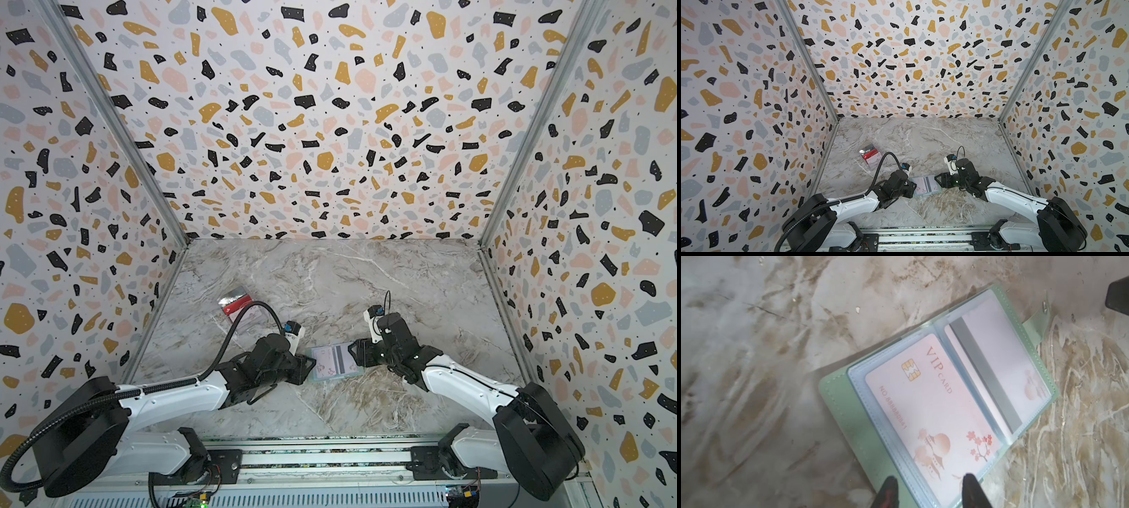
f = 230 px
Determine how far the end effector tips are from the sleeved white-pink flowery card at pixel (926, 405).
5.4 centimetres
